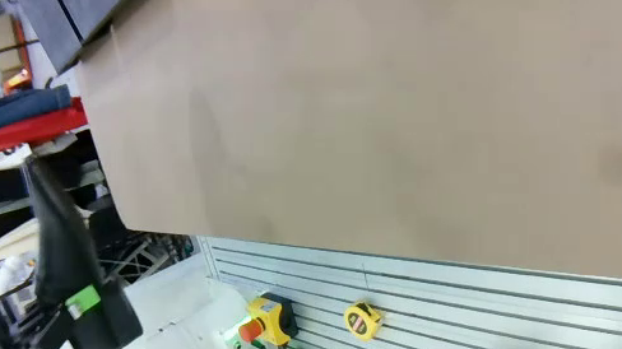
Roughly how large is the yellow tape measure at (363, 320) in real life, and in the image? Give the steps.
True size ≈ 5.8 cm
Opposite edges: (347, 310), (377, 330)
Size in pixels = √((377 - 347)² + (330 - 310)²) = 36 px
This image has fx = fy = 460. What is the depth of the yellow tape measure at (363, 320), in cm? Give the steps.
Distance = focal length · true size / size in pixels = 460 · 5.8 / 36 = 74.1 cm
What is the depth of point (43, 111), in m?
1.54
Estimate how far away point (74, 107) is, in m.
1.66
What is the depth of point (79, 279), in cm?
49.9
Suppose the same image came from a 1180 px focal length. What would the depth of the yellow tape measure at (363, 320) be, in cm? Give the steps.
Distance = focal length · true size / size in pixels = 1180 · 5.8 / 36 = 190.1 cm
